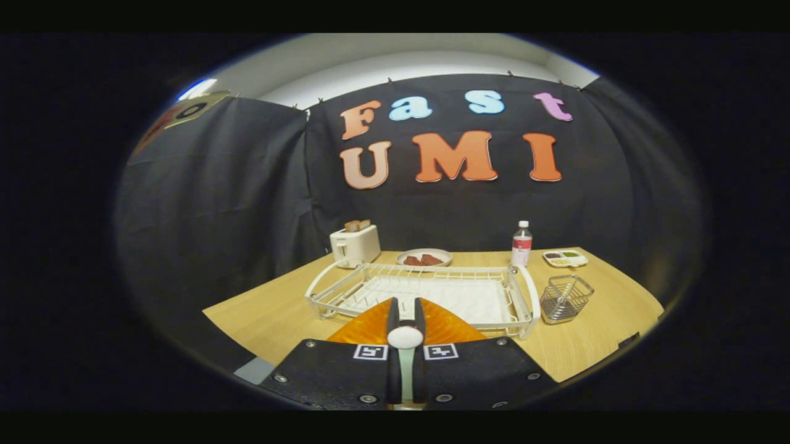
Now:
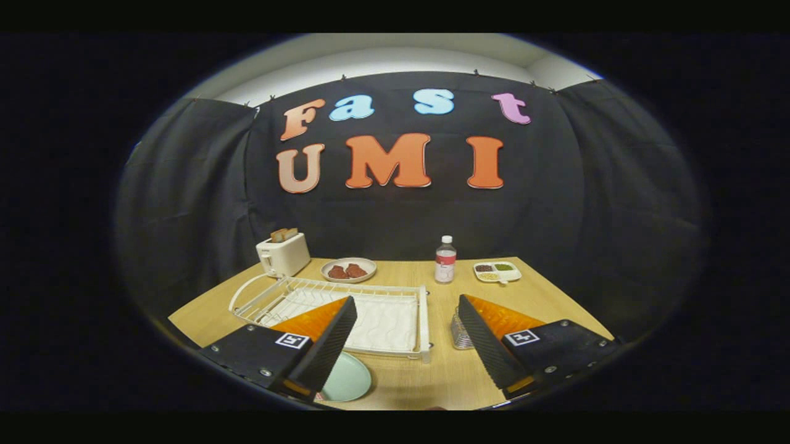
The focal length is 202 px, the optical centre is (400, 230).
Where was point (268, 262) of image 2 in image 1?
[341, 251]
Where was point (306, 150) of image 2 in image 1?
[372, 148]
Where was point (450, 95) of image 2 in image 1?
[498, 95]
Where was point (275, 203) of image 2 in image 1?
[339, 200]
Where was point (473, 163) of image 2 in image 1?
[532, 157]
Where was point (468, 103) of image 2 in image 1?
[516, 103]
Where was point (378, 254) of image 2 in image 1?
[449, 245]
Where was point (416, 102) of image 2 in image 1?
[469, 103]
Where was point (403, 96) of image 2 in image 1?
[455, 97]
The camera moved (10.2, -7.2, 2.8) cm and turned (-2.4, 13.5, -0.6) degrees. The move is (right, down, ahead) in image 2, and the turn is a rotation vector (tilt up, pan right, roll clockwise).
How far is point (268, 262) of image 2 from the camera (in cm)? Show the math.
Same point in image 1: (341, 251)
Lens distortion: too large to triangulate
Depth ≈ 59.0 cm
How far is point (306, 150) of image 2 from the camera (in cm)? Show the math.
Same point in image 1: (372, 148)
Lens distortion: too large to triangulate
Depth ≈ 83.3 cm
